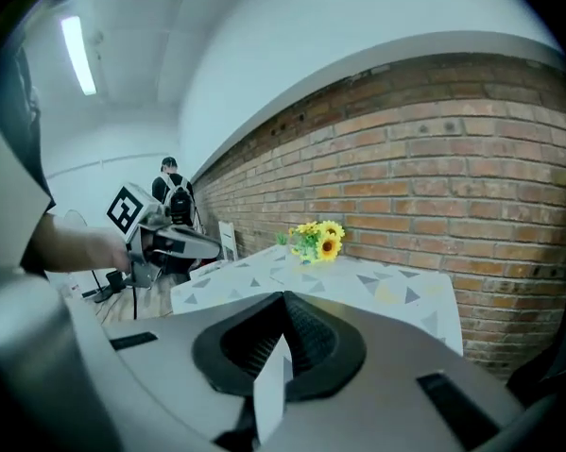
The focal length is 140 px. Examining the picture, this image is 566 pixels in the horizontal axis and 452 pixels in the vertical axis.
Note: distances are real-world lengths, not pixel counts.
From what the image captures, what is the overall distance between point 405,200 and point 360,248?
23.9 cm

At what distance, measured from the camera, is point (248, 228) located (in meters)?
1.084

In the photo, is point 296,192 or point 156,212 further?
point 296,192

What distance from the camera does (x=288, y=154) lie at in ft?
2.099

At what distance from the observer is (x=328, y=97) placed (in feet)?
1.390

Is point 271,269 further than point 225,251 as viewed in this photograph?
No

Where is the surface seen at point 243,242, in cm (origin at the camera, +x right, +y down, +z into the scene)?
(-34.6, 14.0, 121.4)

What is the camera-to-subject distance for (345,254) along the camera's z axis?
0.559 m

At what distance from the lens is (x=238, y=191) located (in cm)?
107.3

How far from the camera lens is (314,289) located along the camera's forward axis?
1.317 ft

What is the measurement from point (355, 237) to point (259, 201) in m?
0.617

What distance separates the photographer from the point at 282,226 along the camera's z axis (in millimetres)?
798

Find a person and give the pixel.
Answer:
[172, 192]

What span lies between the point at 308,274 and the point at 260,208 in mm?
566

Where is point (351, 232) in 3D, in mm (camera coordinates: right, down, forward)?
(264, 26, 520)

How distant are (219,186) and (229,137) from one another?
69.3cm

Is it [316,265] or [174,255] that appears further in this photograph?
[316,265]

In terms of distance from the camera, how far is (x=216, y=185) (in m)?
1.389
